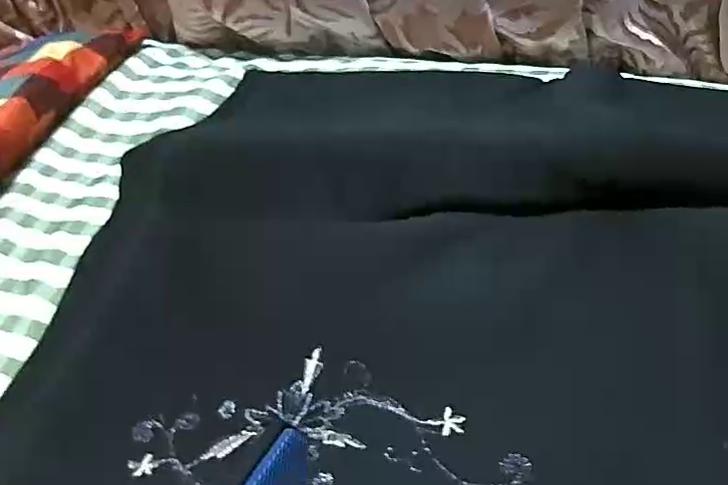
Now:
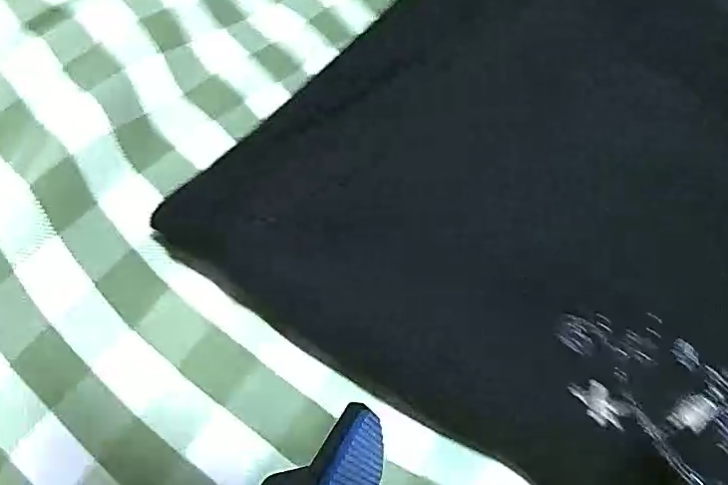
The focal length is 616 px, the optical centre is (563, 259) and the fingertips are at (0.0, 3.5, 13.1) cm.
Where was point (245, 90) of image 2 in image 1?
out of view
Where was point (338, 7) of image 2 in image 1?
[38, 316]
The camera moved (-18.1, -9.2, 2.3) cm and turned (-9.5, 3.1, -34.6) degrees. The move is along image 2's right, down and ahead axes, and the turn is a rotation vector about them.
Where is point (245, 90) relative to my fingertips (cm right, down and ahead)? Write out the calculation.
Same point in image 1: out of view, so can't triangulate
Depth by eye ≈ 16.0 cm
Right of the camera ≈ -9.4 cm
Down from the camera ≈ -5.0 cm
Offset = (right, down, depth) − fingertips = (-9.4, -5.0, 16.0) − (0.0, 3.5, 13.1) = (-9.4, -8.5, 2.9) cm
Between the fingers? no
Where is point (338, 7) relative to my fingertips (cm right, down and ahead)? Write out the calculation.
Same point in image 1: (38, 316)
Lens distortion: too large to triangulate
Depth by eye ≈ 19.8 cm
Right of the camera ≈ -8.1 cm
Down from the camera ≈ -9.1 cm
Offset = (right, down, depth) − fingertips = (-8.1, -9.1, 19.8) − (0.0, 3.5, 13.1) = (-8.1, -12.6, 6.7) cm
Between the fingers? no
